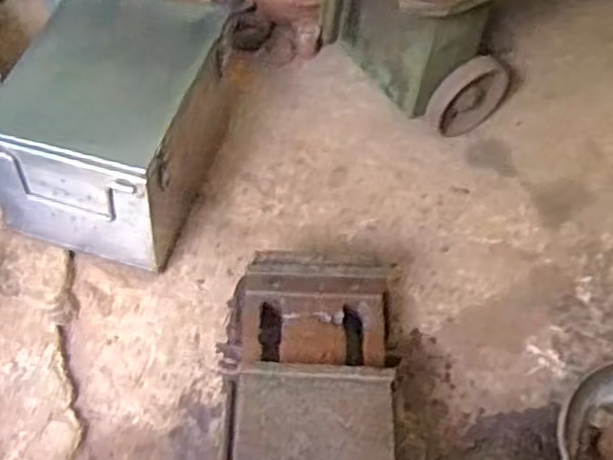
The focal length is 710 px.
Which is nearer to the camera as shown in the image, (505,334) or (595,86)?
(505,334)

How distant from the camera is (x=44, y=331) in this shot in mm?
979

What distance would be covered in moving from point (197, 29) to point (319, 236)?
0.36 meters

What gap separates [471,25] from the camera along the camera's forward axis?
43.74 inches

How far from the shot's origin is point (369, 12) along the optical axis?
3.959ft

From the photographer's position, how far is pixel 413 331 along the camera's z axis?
1.03 meters

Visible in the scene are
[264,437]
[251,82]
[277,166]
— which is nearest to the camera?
[264,437]

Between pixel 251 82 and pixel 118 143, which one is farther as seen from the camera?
pixel 251 82

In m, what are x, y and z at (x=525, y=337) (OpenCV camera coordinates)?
(0.301, 0.155, 1.037)

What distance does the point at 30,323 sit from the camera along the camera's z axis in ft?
3.25

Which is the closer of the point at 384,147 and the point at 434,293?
the point at 434,293

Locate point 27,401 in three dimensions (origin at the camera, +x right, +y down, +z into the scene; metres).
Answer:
(-0.388, 0.237, 0.924)

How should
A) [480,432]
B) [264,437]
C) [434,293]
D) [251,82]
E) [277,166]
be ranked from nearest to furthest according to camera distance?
[264,437] → [480,432] → [434,293] → [277,166] → [251,82]

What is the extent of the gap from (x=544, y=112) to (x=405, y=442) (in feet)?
2.22

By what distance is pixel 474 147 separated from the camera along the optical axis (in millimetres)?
1257

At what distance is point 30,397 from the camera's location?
928mm

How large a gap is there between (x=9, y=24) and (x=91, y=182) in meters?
0.70

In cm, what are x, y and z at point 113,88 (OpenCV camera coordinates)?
(-27.5, -19.8, 101.1)

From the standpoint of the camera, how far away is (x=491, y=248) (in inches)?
44.97

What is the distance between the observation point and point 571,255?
1.14 m

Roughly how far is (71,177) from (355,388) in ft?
1.48

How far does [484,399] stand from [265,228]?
0.42 m

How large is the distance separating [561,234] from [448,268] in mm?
189
